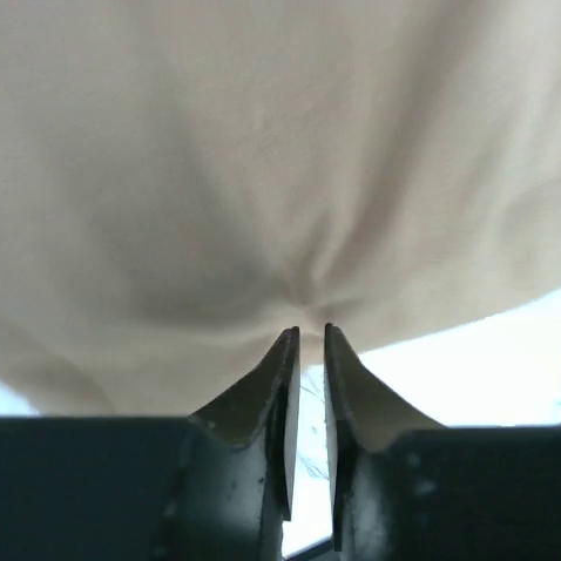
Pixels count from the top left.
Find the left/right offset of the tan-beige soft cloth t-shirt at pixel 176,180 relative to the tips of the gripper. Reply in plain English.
Lining my fingers up with the tan-beige soft cloth t-shirt at pixel 176,180 takes a sideways move of 4.1 centimetres to the left.
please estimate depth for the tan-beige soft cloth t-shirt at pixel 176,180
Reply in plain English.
Looking through the camera, the tan-beige soft cloth t-shirt at pixel 176,180 is about 14.3 centimetres away.
